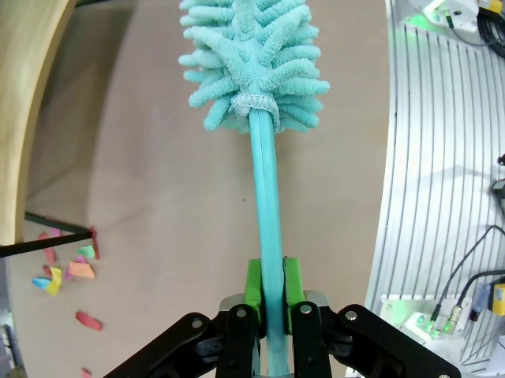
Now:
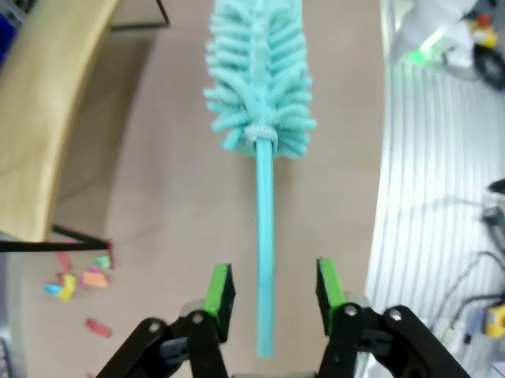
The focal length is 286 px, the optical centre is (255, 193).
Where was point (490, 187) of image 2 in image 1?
[500, 159]
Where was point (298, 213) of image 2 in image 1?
[298, 189]
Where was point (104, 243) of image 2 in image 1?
[88, 231]
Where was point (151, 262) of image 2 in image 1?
[139, 249]
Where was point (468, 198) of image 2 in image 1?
[476, 169]
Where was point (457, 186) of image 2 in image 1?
[465, 156]
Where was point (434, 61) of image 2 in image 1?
[439, 25]
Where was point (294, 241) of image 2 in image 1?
[295, 220]
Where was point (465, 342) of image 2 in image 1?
[472, 319]
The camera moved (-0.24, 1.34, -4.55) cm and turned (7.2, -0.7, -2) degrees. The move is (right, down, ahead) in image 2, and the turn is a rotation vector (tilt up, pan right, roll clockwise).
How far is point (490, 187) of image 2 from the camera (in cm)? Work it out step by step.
Same point in image 1: (500, 159)
Lens distortion: too large to triangulate
Estimated depth ≈ 43.5 cm
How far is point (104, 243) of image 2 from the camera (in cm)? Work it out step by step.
Same point in image 1: (88, 231)
Lens distortion: too large to triangulate
Estimated depth ≈ 38.9 cm
